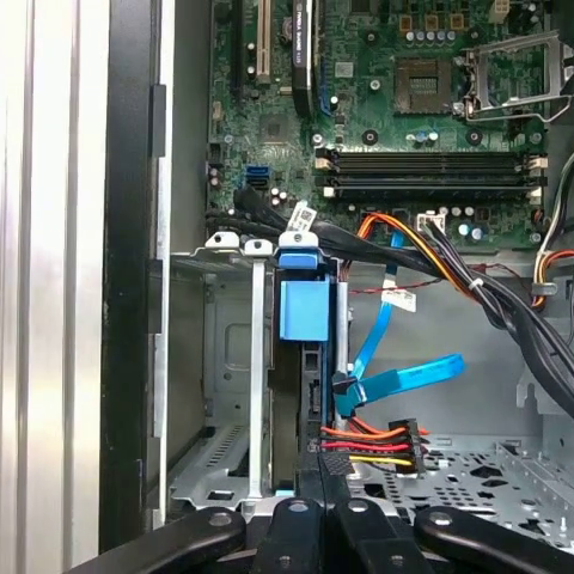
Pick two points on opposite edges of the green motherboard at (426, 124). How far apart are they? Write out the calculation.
Actual size: about 24.1 cm
Edge pixels: (210, 119), (543, 128)
Size in pixels = sqrt((543 - 210)^2 + (128 - 119)^2) = 333 px
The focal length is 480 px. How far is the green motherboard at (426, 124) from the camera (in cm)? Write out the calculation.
Depth = focal length * actual size / size in pixels = 480 * 24.1 / 333 = 34.7 cm
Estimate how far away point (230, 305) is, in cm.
36.9
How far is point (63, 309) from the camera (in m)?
0.385
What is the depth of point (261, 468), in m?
0.214
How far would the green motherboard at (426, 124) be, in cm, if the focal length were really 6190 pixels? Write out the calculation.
Depth = focal length * actual size / size in pixels = 6190 * 24.1 / 333 = 448.0 cm
